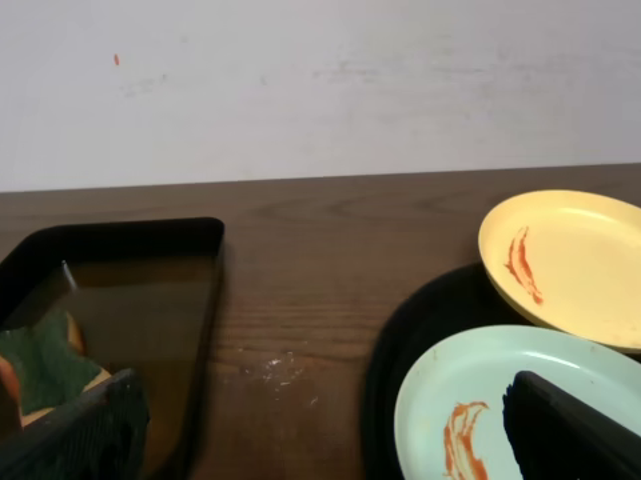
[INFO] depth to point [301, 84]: 539 mm
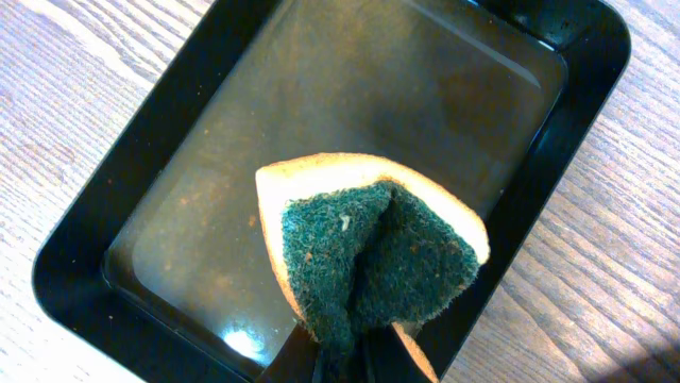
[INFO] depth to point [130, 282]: 193 mm
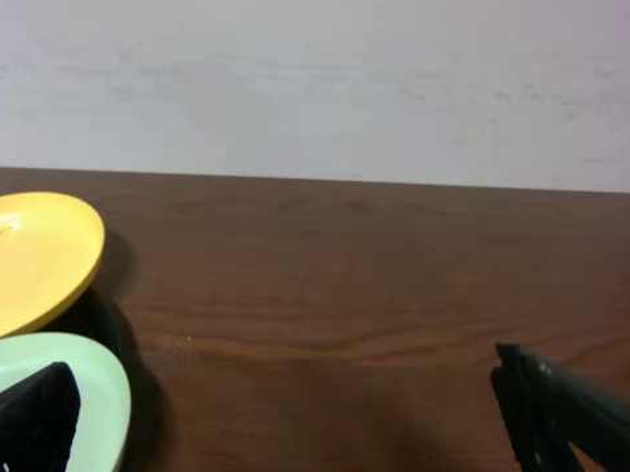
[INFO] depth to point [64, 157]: 563 mm
